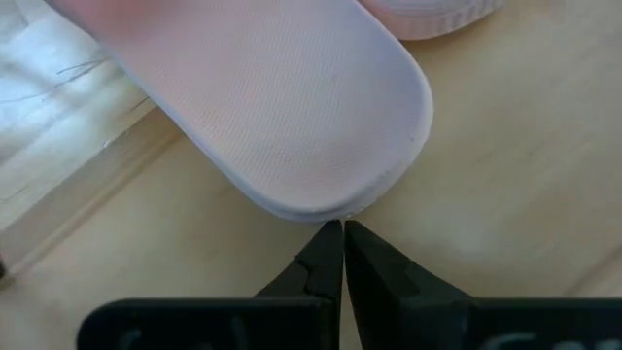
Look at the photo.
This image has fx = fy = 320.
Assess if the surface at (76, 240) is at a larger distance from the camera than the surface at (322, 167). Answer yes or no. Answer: yes
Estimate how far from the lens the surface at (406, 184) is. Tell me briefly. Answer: 0.126 m from the camera.
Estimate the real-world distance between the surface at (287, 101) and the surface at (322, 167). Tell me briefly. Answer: ~0.028 m
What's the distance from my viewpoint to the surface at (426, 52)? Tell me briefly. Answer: Roughly 0.137 m.
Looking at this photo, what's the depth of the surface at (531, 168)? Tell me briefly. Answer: About 0.123 m.
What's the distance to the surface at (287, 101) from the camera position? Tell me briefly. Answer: Roughly 0.115 m.
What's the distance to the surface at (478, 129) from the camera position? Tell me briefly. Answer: Somewhere near 0.128 m.
